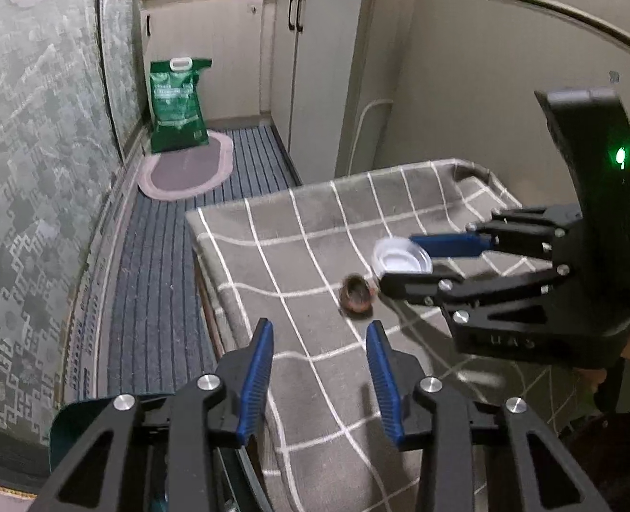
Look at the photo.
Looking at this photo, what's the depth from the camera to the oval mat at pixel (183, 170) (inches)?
Approx. 40.9 in.

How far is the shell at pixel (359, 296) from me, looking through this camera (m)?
Approx. 0.167 m.

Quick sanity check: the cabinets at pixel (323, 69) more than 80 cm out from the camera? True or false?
False.

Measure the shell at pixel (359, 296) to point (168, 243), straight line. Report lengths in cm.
Approx. 76.2 cm.

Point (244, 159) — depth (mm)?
Approx. 1122 mm.

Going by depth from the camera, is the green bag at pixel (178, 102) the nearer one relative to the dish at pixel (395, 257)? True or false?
False.

